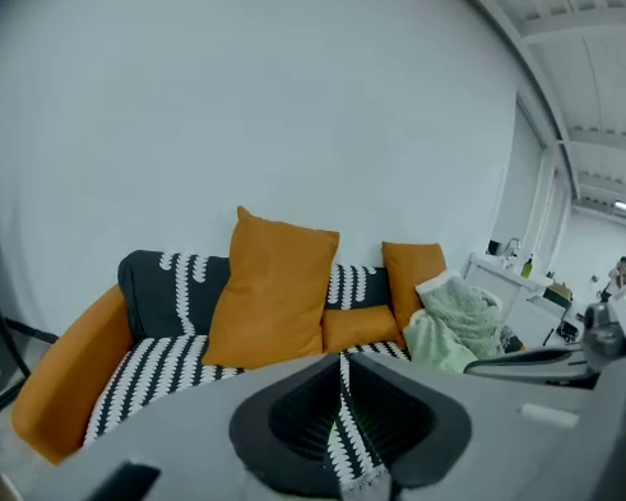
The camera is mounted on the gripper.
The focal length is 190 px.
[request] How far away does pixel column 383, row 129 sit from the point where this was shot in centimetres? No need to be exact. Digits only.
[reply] 74
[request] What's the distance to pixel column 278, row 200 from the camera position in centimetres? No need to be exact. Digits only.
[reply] 73
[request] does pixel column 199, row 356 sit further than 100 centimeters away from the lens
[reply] Nope.
